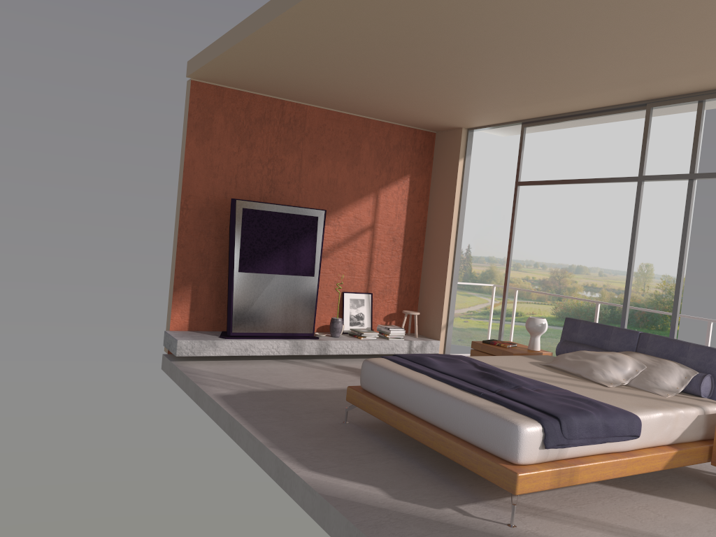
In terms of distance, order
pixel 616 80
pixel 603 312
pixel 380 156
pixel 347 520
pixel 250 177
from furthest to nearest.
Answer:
1. pixel 603 312
2. pixel 380 156
3. pixel 250 177
4. pixel 616 80
5. pixel 347 520

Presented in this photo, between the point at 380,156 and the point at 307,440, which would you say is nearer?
the point at 307,440

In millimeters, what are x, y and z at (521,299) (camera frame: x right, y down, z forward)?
(6539, 1241, 24729)

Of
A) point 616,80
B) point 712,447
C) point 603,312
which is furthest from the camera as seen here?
point 603,312

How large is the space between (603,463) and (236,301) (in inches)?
173

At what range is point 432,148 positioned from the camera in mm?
8791

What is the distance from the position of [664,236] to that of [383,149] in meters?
19.2

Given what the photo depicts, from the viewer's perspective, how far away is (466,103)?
22.7 feet

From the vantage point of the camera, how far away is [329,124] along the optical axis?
7.95m

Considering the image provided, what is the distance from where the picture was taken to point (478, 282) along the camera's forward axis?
2498 centimetres

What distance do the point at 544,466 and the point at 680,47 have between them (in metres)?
3.18

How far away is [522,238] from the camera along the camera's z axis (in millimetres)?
24648

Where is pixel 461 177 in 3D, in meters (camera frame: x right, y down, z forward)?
(1.40, -1.23, 8.36)

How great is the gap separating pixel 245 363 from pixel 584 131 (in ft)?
68.6

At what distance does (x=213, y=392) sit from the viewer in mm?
5702

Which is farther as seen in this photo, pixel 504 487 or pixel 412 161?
pixel 412 161

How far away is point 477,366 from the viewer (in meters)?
4.96

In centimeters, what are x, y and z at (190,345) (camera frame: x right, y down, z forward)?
(-181, 83, 670)

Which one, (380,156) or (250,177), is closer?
(250,177)

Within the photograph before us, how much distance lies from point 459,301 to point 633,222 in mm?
19145

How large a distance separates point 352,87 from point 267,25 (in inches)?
74.0

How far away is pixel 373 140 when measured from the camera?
8291 millimetres

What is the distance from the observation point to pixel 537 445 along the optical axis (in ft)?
11.9
